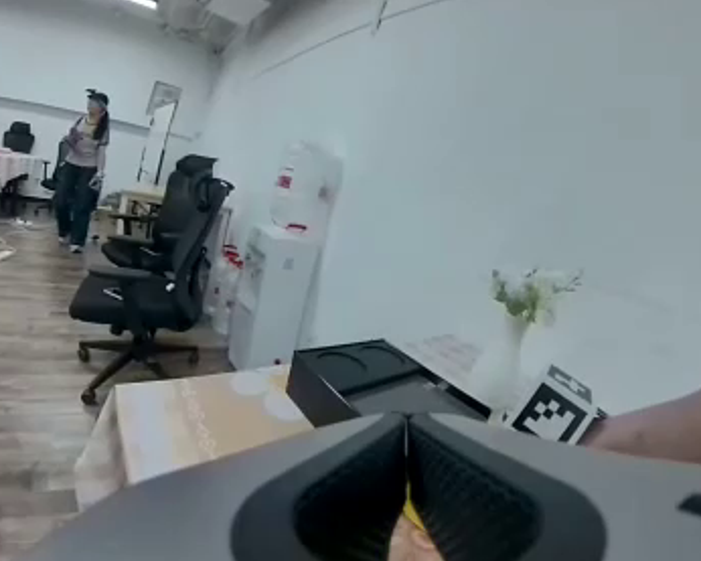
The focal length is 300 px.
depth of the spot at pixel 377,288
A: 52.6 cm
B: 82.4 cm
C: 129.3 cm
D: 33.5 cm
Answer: C
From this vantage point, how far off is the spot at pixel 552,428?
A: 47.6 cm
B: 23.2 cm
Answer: B
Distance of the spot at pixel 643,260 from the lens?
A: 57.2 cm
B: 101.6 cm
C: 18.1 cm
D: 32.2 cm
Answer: A
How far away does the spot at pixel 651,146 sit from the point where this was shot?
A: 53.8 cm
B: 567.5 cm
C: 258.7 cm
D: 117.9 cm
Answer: A
